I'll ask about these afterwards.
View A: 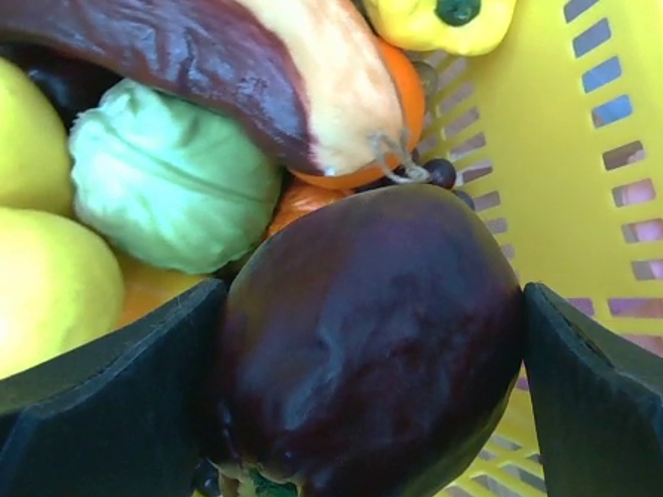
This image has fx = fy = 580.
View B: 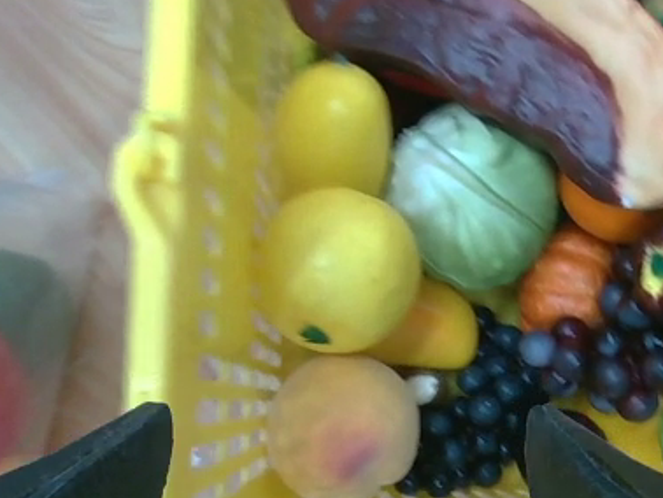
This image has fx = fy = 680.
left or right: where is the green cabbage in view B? right
